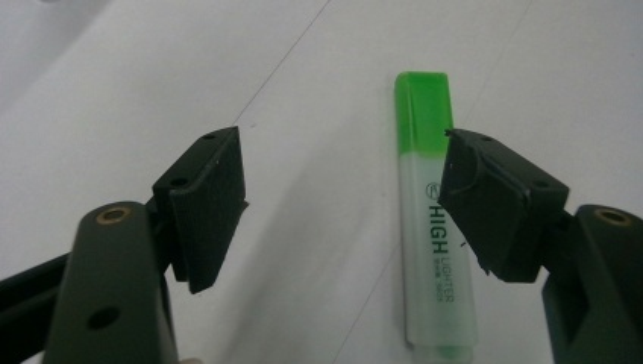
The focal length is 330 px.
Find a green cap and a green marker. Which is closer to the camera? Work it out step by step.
Green cap: at (422, 100), depth ≈ 14.5 cm
Green marker: at (439, 296), depth ≈ 12.3 cm
Compare the depths: 12.3 < 14.5
Closer: green marker
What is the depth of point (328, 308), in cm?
13.4
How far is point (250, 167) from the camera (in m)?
0.149
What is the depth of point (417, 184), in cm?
13.6
